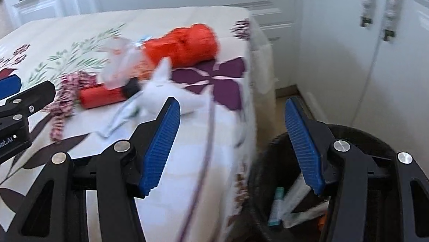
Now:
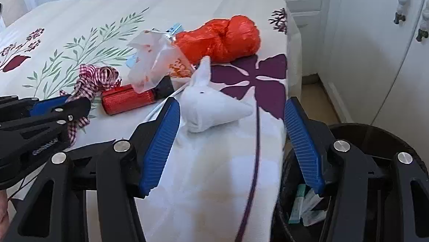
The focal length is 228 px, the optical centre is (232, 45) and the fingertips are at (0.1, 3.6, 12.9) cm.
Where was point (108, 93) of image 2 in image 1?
[84, 92]
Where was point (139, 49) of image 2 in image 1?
[109, 52]
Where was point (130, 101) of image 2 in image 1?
[102, 98]
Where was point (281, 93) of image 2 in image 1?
[236, 89]
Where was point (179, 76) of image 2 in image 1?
[146, 78]
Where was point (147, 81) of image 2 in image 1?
[116, 80]
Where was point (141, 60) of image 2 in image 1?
[112, 63]
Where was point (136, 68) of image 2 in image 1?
[107, 69]
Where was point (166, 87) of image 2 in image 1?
[134, 86]
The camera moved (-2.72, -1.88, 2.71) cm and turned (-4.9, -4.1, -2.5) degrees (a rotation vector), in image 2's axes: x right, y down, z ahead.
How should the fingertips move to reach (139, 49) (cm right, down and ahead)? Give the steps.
In image 1: (109, 52)
Lens distortion: significant, but it mostly cancels in the depth
With the camera's turn undone = (109, 52) rotated by (4.9, 4.1, 2.5) degrees = (129, 28)
Shift in y = 28 - 49 = -21 px
Pixels from centre = 28 - 45 = -17 px
Depth = (focal length * move down - pixels from centre * move ahead) / shift = (228 * (-1.88) - (-17) * 2.71) / (-21) = (-428.64 - (-46.07)) / (-21) = -382.57 / (-21) = 18.2 cm
Right of the camera ~ -7.9 cm
Down from the camera ~ 0.3 cm
Offset = (right, down, depth) - fingertips = (-7.9, 0.3, 18.2) - (0.1, 3.6, 12.9) = (-8.0, -3.3, 5.3) cm
Between the fingers? no
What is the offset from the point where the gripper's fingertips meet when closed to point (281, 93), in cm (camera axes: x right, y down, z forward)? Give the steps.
In image 1: (236, 89)
Lens distortion: too large to triangulate
Depth by eye ~ 20.7 cm
Right of the camera ~ 4.6 cm
Down from the camera ~ 4.4 cm
Offset = (right, down, depth) - fingertips = (4.6, 4.4, 20.7) - (0.1, 3.6, 12.9) = (4.5, 0.8, 7.8) cm
Between the fingers? no
